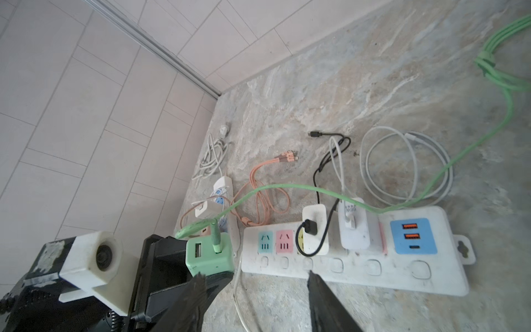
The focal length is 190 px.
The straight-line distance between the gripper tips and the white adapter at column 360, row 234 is 14.5 cm.
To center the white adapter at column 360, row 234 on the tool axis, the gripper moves 10.9 cm right and 4.6 cm down.
